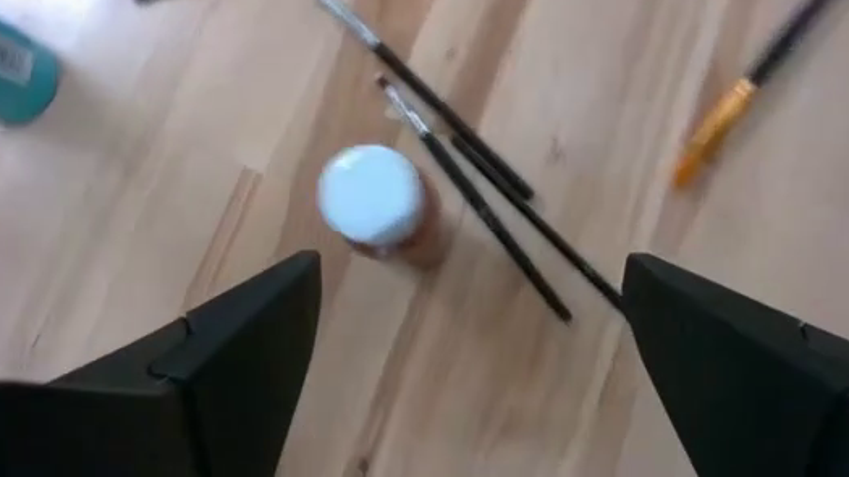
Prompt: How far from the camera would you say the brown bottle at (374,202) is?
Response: Its depth is about 140 mm.

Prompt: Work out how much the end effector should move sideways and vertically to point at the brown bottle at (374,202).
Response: Move the gripper 23 mm left and 4 mm up.

